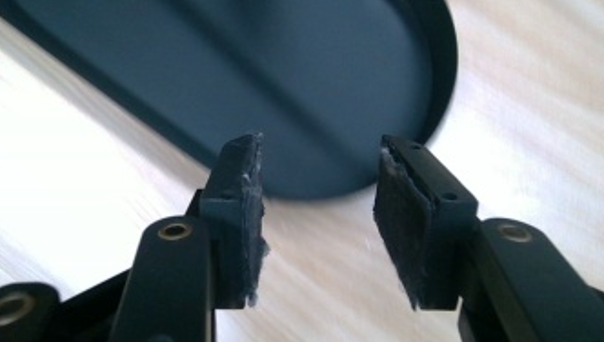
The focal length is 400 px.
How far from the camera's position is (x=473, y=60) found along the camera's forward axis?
23.2cm

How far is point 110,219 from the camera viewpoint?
204mm

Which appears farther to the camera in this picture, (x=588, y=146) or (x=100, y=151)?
(x=588, y=146)

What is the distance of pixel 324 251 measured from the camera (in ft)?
0.697

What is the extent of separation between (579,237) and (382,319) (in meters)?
0.120

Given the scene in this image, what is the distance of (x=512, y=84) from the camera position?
232mm

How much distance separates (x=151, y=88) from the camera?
0.692 feet

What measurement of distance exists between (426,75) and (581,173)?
0.105m

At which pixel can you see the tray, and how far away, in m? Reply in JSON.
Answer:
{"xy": [177, 46], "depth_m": 0.214}

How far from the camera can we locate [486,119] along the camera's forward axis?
0.228 metres

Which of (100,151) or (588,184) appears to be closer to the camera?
(100,151)

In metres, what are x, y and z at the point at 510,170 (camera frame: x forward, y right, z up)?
(0.226, 0.117, 0.001)

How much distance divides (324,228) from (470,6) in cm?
15.8

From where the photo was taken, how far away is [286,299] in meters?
0.208

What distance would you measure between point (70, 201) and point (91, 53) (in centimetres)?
8.1

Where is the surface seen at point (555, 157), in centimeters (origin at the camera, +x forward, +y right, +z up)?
(23.0, 14.5, 0.8)

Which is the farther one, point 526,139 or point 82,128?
point 526,139

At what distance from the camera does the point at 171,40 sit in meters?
0.214
